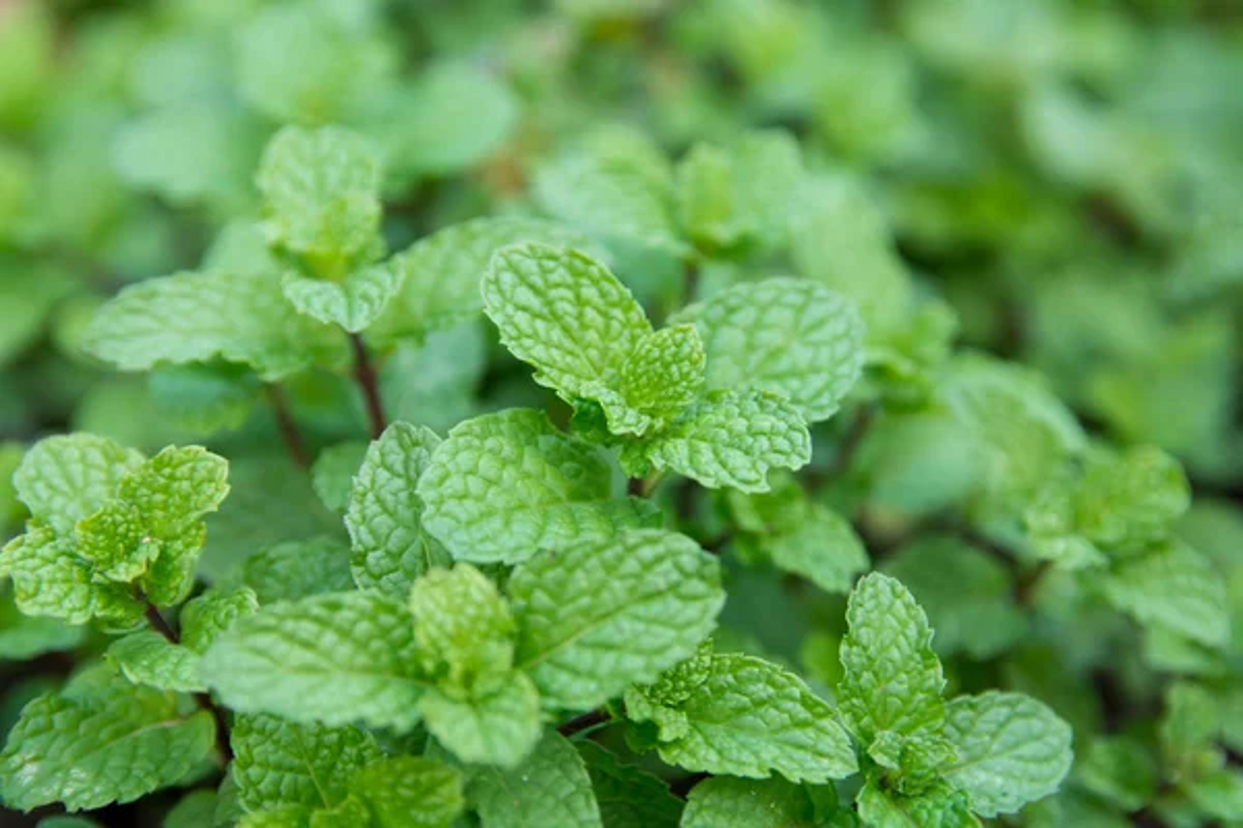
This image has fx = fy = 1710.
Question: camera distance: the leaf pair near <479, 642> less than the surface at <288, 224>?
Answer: Yes.

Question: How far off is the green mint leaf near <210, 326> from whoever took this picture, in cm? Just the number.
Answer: 27.0

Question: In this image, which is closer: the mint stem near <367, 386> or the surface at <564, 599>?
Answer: surface at <564, 599>

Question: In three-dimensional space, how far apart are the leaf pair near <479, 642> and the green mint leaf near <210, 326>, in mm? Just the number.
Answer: 74

